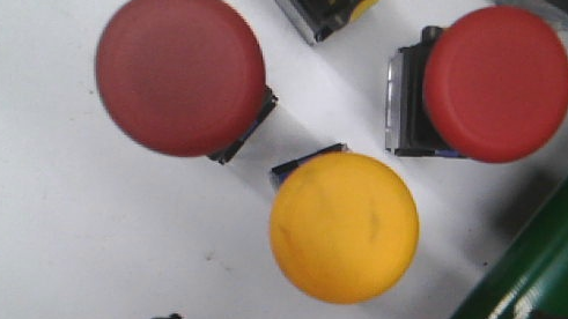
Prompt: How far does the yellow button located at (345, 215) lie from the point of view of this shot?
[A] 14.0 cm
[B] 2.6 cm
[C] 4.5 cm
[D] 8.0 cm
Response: [A]

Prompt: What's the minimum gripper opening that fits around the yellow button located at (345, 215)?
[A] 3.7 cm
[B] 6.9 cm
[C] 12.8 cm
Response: [A]

